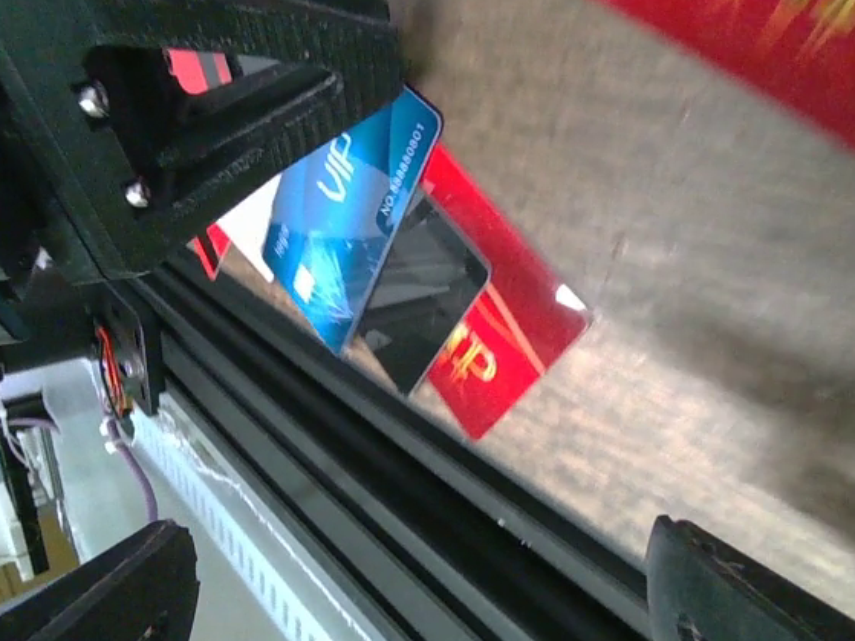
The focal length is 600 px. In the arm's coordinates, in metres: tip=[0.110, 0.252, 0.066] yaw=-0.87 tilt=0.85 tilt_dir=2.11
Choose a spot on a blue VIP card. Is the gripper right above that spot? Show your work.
Blue VIP card: at (341, 199)
Where the gripper would land: (612, 447)
Error right in the image ≈ -0.092 m
Error up in the image ≈ 0.048 m
Image right, in the arm's axes = (cos(yaw), sin(yaw)) = (cos(-0.87), sin(-0.87)) = (0.645, -0.764)
Image up, in the arm's axes = (-sin(yaw), cos(yaw)) = (0.764, 0.645)
Move = error right * image right + error up * image up = -0.092 * (0.645, -0.764) + 0.048 * (0.764, 0.645) = (-0.023, 0.101) m
Target = tip + move = (0.110, 0.252) + (-0.023, 0.101) = (0.087, 0.353) m
Length of the move = sqrt((-0.023)^2 + 0.101^2) = 0.104 m
Lined up (within 0.02 m)? 0.104 >= 0.02, so no
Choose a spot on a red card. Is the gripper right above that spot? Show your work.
Red card: at (817, 39)
Where the gripper would land: (612, 447)
Error right in the image ≈ 0.027 m
Error up in the image ≈ 0.077 m
Image right, in the arm's axes = (cos(yaw), sin(yaw)) = (cos(-0.87), sin(-0.87)) = (0.645, -0.764)
Image up, in the arm's axes = (-sin(yaw), cos(yaw)) = (0.764, 0.645)
Move = error right * image right + error up * image up = 0.027 * (0.645, -0.764) + 0.077 * (0.764, 0.645) = (0.076, 0.029) m
Target = tip + move = (0.110, 0.252) + (0.076, 0.029) = (0.186, 0.281) m
Length of the move = sqrt(0.076^2 + 0.029^2) = 0.081 m
Lined up (within 0.02 m)? 0.081 >= 0.02, so no
